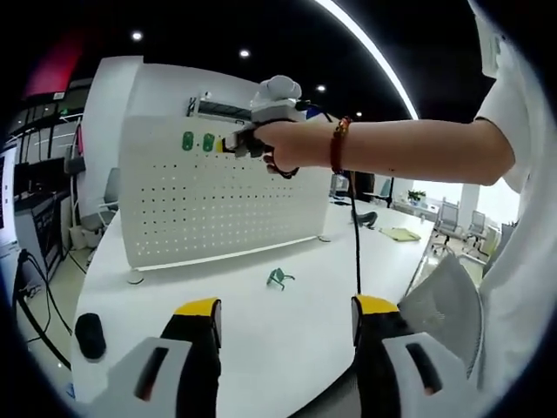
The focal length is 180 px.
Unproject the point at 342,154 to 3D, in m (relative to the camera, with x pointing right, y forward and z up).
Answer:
(0.061, 0.175, 0.060)

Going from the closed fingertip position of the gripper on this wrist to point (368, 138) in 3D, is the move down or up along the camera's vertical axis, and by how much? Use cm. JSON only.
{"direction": "up", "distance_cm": 12.4}

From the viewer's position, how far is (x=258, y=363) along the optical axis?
0.676 feet

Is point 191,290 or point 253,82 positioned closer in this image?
point 191,290

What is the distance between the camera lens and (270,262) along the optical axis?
52.2 cm

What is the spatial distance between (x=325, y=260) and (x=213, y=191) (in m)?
0.396

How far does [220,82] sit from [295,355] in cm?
330.7

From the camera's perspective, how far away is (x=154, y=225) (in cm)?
35.7

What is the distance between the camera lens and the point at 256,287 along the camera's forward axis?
1.305 ft

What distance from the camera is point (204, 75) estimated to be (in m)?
2.091

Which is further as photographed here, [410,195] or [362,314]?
[410,195]

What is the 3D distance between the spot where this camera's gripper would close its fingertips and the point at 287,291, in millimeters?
306

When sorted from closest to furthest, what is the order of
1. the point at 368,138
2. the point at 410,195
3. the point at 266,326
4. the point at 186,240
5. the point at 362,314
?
the point at 362,314 < the point at 368,138 < the point at 266,326 < the point at 186,240 < the point at 410,195

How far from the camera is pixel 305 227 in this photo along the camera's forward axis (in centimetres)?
70.7

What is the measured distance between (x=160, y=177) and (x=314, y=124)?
1.134ft

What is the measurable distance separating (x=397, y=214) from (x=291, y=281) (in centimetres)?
161.9

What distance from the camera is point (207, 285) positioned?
0.373m

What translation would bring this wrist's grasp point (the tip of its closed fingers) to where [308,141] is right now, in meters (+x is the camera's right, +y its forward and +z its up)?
(0.031, 0.068, 0.130)

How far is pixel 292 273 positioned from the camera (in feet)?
1.559

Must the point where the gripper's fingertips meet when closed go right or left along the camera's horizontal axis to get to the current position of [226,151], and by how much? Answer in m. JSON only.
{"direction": "left", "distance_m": 0.102}

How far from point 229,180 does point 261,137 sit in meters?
0.234

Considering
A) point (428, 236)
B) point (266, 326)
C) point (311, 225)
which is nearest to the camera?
point (266, 326)

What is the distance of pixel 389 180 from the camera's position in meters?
2.003

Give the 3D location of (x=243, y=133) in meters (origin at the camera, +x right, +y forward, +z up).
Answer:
(-0.063, 0.266, 0.125)

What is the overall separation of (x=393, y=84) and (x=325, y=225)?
260.1 centimetres

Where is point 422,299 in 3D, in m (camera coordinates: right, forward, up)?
(0.319, 0.296, -0.196)

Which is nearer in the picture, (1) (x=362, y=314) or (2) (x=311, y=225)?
(1) (x=362, y=314)
